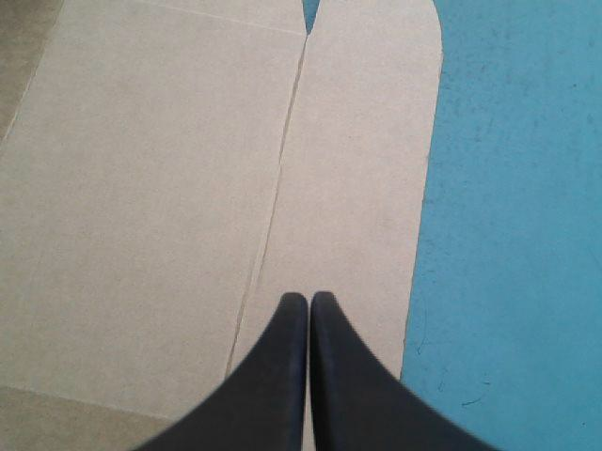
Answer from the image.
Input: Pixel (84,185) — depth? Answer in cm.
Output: Around 31 cm.
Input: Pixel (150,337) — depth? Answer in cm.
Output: Around 28 cm.
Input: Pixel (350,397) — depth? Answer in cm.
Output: Around 7 cm.
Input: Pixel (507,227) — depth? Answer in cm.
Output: Around 31 cm.
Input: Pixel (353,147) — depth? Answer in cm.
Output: Around 32 cm.
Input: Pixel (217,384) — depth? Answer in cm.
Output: Around 27 cm.
